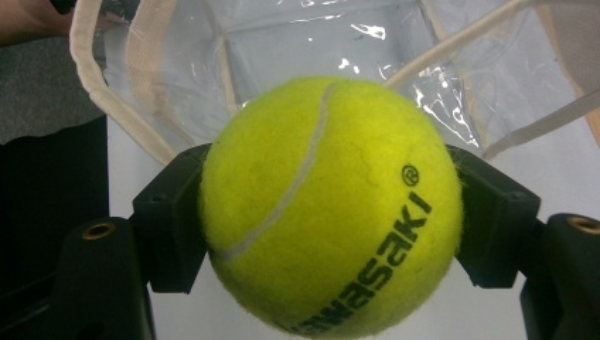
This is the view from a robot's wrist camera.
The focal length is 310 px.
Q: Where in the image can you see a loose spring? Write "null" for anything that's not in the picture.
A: null
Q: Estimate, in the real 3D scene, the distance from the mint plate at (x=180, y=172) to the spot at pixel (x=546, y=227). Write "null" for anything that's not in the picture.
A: null
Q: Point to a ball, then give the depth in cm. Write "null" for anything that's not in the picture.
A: (x=329, y=208), 6.2 cm
